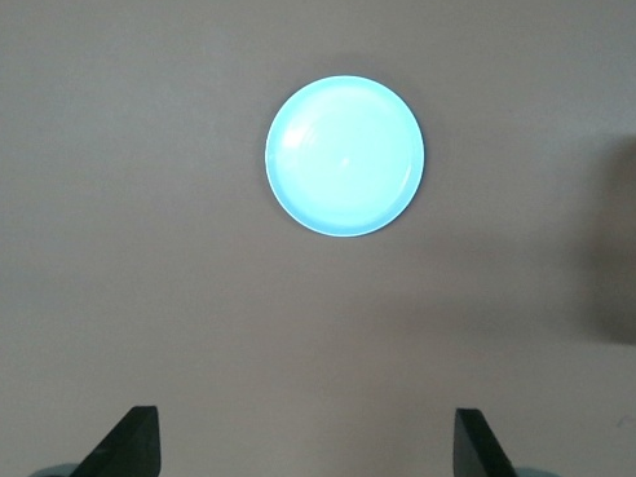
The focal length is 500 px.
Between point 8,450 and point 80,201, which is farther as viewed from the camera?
point 8,450

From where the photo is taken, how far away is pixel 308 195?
2.015 feet

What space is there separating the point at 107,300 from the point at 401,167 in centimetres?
41.0

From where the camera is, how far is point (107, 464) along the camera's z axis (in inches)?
4.66

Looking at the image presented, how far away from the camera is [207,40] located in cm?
60.4

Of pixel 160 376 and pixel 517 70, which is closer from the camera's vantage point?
pixel 517 70

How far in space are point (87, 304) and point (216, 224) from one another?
20.3cm

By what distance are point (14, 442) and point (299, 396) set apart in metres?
0.398

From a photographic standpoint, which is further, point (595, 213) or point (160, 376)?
point (160, 376)

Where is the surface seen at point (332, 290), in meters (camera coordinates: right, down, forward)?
(0.019, 0.065, 0.632)

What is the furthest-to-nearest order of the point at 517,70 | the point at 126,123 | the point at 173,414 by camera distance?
the point at 173,414
the point at 126,123
the point at 517,70

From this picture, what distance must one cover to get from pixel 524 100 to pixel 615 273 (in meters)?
0.243

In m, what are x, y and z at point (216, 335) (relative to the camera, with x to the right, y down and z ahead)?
(-0.131, 0.125, 0.650)

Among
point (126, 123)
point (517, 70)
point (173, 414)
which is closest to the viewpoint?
point (517, 70)

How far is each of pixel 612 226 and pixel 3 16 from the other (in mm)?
781

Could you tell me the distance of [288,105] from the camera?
23.46 inches

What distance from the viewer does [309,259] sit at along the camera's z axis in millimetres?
629

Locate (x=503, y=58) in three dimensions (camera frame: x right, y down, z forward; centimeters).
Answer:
(21.9, -21.2, 58.3)

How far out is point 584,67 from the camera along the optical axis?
577 millimetres

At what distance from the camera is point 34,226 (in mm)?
649

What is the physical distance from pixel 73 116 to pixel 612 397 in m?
0.768

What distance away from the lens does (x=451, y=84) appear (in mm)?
591

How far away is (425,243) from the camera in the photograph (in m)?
0.617
